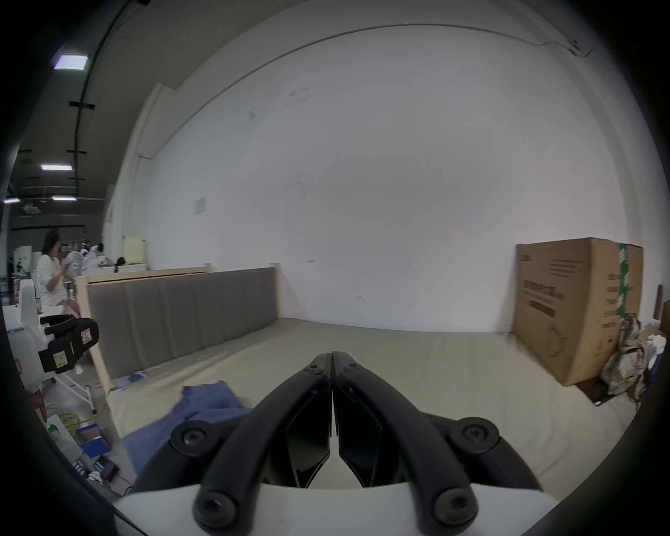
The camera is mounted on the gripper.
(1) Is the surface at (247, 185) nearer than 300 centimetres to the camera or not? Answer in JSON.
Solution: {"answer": true}
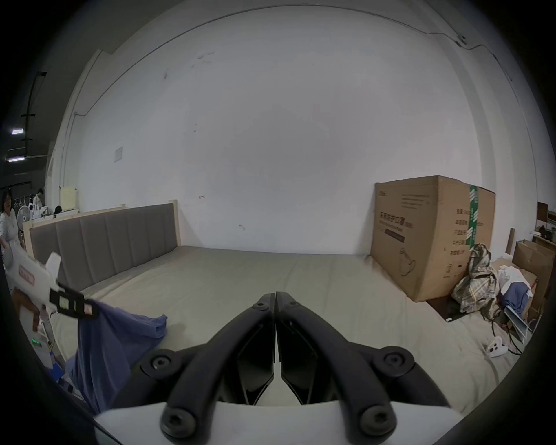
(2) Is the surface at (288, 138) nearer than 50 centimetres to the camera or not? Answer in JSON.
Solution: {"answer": false}
